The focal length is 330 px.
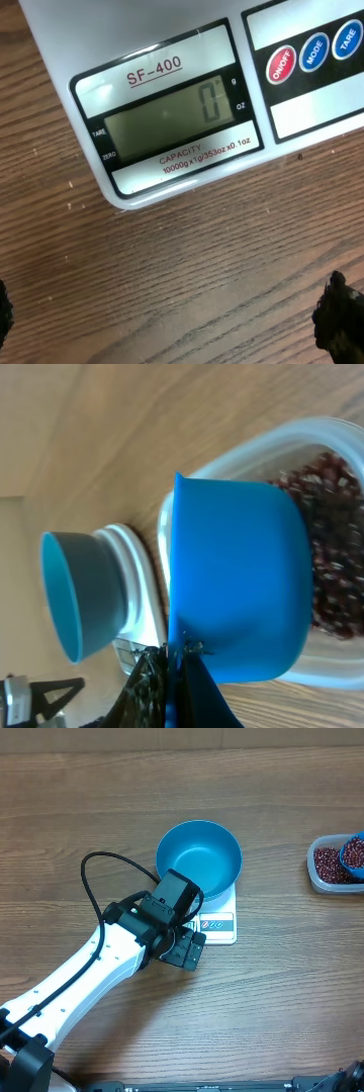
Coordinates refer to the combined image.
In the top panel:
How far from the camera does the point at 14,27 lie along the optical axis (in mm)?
144

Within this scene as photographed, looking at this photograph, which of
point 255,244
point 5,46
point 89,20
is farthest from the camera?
point 255,244

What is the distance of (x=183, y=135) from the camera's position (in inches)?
5.55

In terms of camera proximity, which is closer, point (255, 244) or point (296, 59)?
point (296, 59)

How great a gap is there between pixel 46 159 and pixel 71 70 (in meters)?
0.048

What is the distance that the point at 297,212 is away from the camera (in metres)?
0.169

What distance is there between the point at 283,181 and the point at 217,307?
2.97 inches

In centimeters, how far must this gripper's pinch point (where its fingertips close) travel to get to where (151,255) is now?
7.4

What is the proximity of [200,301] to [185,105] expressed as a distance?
0.337ft

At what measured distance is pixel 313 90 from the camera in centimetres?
14.1

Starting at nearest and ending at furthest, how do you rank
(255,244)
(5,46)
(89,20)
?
(89,20), (5,46), (255,244)

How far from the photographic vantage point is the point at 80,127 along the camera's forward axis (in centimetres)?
13.6

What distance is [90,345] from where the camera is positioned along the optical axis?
0.175m

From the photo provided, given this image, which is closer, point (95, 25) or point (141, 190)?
point (95, 25)

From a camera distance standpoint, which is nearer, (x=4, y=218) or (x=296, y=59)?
(x=296, y=59)

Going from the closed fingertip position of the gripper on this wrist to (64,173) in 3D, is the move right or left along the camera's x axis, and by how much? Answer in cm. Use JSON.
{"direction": "left", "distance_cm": 5.3}

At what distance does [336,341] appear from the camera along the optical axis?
93mm

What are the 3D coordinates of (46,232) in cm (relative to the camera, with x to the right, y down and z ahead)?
(-6.8, 2.5, 16.2)

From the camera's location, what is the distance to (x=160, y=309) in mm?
174

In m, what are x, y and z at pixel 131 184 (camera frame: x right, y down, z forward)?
(-0.022, 0.001, 0.145)

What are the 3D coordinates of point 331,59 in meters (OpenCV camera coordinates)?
(0.062, -0.051, 0.138)

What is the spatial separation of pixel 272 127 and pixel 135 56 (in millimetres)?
65

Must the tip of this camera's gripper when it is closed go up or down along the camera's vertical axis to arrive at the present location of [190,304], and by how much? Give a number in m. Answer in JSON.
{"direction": "down", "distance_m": 0.031}

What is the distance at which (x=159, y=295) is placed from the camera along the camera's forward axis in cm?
17.2

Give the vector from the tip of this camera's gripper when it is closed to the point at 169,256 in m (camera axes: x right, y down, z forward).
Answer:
(-0.003, 0.004, 0.073)

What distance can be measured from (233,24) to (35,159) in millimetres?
107

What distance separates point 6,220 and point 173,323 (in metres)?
0.101
